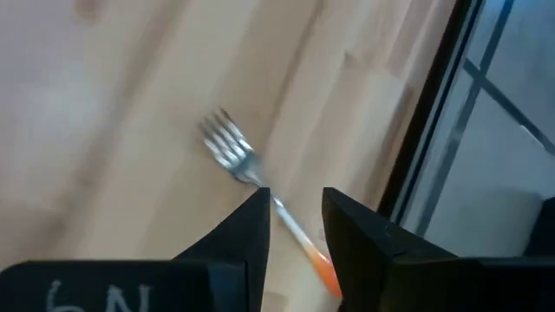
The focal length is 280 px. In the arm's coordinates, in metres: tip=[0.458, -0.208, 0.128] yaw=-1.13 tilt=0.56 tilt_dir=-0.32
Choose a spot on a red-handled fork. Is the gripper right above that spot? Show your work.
Red-handled fork: at (233, 154)
Spot straight below the gripper: (227, 184)
Gap right in the picture ≈ 0.003 m
Gap up in the picture ≈ 0.024 m
Picture right, in the arm's axes = (cos(yaw), sin(yaw)) = (cos(-1.13), sin(-1.13)) = (0.427, -0.904)
Picture up, in the arm's axes = (-sin(yaw), cos(yaw)) = (0.904, 0.427)
Move = gap right · picture right + gap up · picture up = 0.003 · (0.427, -0.904) + 0.024 · (0.904, 0.427) = (0.023, 0.008) m
Goal = tip + move = (0.458, -0.208) + (0.023, 0.008) = (0.481, -0.200) m
Distance to move = √(0.023² + 0.008²) = 0.024 m
Lined up (within 0.02 m)? 0.024 ≥ 0.02, so no
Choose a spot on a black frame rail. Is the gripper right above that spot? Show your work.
Black frame rail: at (434, 121)
Spot straight below the gripper: (227, 184)
Gap right in the picture ≈ 0.215 m
Gap up in the picture ≈ 0.061 m
Picture right, in the arm's axes = (cos(yaw), sin(yaw)) = (cos(-1.13), sin(-1.13)) = (0.427, -0.904)
Picture up, in the arm's axes = (-sin(yaw), cos(yaw)) = (0.904, 0.427)
Move = gap right · picture right + gap up · picture up = 0.215 · (0.427, -0.904) + 0.061 · (0.904, 0.427) = (0.147, -0.168) m
Goal = tip + move = (0.458, -0.208) + (0.147, -0.168) = (0.605, -0.376) m
Distance to move = √(0.147² + (-0.168)²) = 0.223 m
Lined up (within 0.02 m)? 0.223 ≥ 0.02, so no
